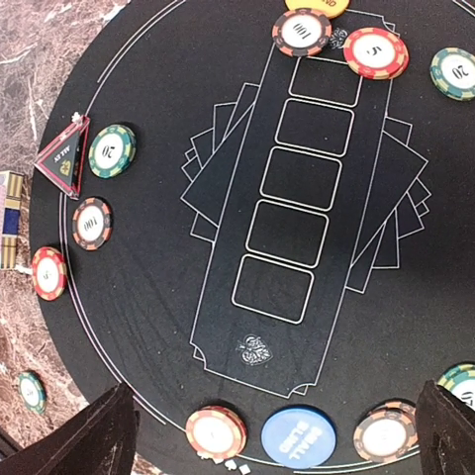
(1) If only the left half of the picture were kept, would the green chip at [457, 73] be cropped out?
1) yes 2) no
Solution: 1
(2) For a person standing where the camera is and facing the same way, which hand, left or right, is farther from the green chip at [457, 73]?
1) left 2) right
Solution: 1
